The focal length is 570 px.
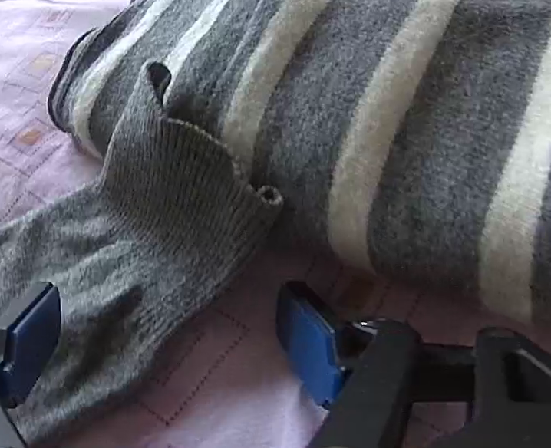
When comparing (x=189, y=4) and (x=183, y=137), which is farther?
(x=189, y=4)

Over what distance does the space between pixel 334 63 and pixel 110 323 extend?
0.294 ft

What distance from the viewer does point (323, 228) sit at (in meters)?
0.126

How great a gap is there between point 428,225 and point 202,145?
0.190 feet

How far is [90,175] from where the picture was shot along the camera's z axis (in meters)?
0.200

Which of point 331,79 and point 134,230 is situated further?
point 134,230

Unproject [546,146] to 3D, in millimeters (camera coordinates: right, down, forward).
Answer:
(51, -13, 98)

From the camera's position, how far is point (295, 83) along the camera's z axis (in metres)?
0.132

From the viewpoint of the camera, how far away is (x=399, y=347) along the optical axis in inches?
3.51

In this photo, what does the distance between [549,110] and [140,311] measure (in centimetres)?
11.2

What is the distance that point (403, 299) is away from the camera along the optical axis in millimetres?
138

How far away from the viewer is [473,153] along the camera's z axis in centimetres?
10.6

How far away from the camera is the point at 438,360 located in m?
0.091

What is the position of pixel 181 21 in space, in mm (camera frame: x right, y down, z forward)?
(-29, -65, 175)

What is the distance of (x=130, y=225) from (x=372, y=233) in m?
0.082

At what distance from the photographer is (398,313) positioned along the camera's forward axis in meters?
0.136

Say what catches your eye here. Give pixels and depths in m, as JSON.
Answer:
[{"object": "folded grey-and-white striped sweater", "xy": [433, 60], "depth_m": 0.117}]

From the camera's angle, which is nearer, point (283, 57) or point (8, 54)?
point (283, 57)
